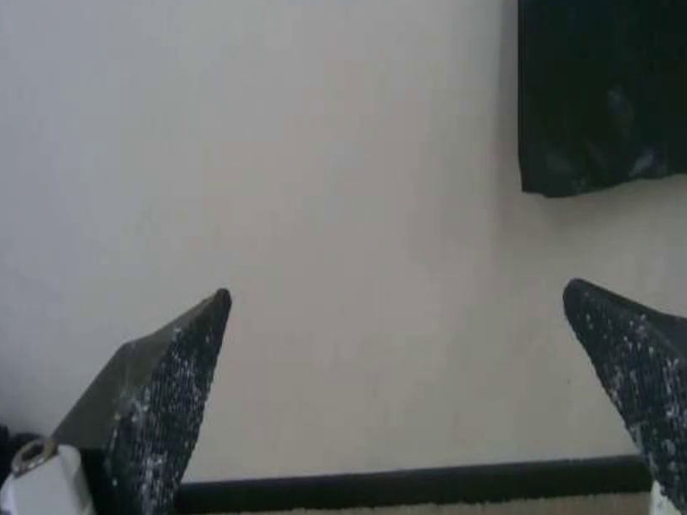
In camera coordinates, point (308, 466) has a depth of 697 mm.
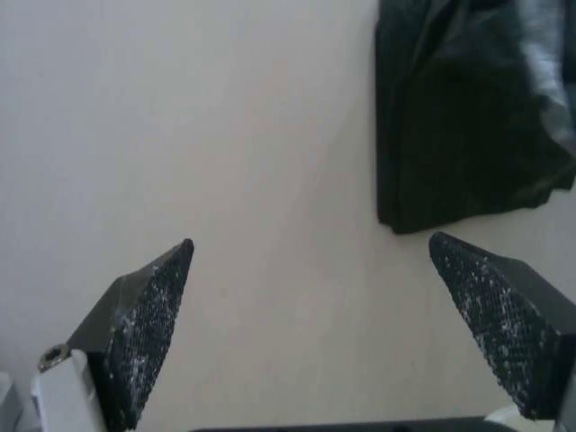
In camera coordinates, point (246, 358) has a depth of 613 mm.
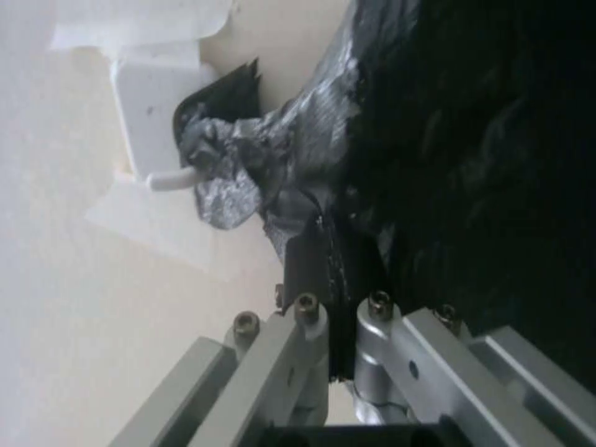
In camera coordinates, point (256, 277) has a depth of 222 mm.
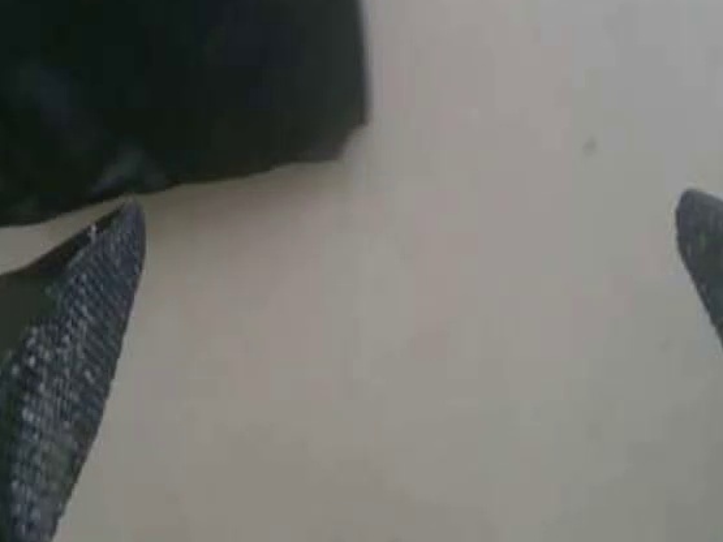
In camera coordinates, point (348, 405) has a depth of 562 mm.
